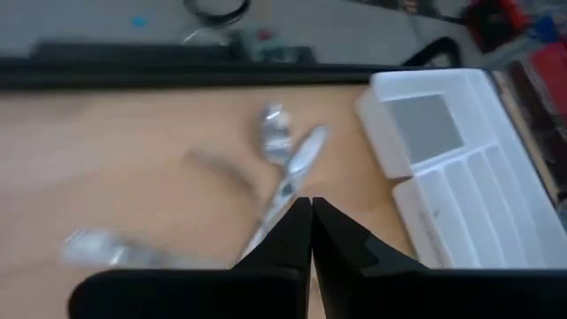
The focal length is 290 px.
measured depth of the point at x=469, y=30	267 centimeters.
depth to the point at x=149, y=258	20 centimeters.
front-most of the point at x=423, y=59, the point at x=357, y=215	The point at x=357, y=215.
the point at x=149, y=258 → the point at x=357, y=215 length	21 centimeters.
